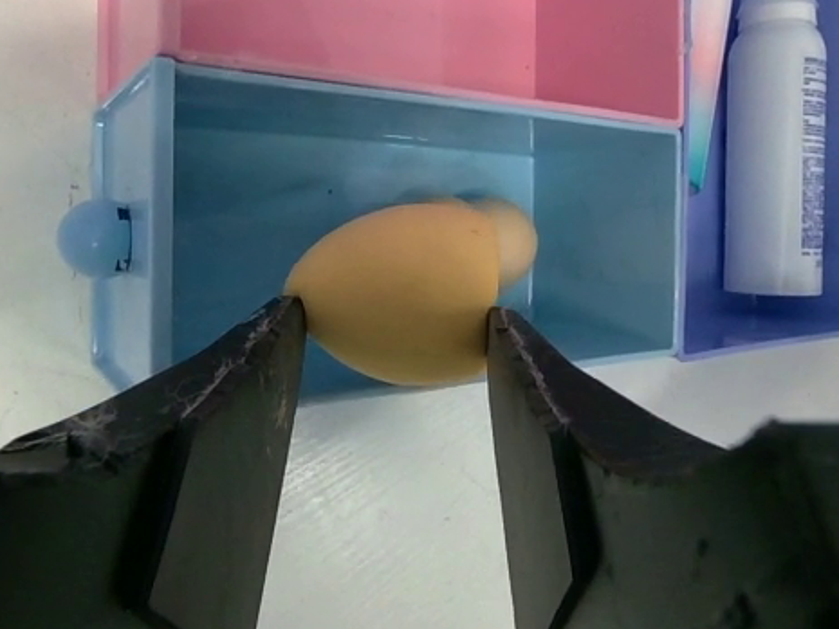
**Question:** If someone denied that the peach egg-shaped sponge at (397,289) is farther from the camera than the white bottle at (774,103), would they be wrong or right?
**Answer:** right

**Question:** To push the white bottle at (774,103) away from the peach egg-shaped sponge, should I put my hand on the right or left side of the white bottle at (774,103), as seen from the camera?
**Answer:** left

**Question:** A list of the two items meant to run from left to right was accidentally written right to left. Which item heads that mistaken list, the peach egg-shaped sponge or the white bottle at (774,103)?
**Answer:** the white bottle

**Question:** A helper must lay a rope straight from the camera to one object. Which requires the longest rope, the white bottle at (774,103) or the peach egg-shaped sponge?
**Answer:** the white bottle

